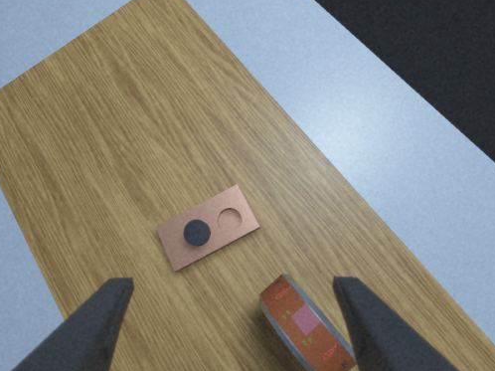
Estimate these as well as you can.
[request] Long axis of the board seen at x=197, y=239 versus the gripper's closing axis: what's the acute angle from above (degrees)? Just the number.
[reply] 26
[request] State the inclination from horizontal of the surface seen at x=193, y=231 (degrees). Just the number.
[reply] 0
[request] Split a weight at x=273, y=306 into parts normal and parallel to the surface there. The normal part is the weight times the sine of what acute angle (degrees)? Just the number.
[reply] 44
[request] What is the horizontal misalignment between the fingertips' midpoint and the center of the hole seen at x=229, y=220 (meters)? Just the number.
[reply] 0.054
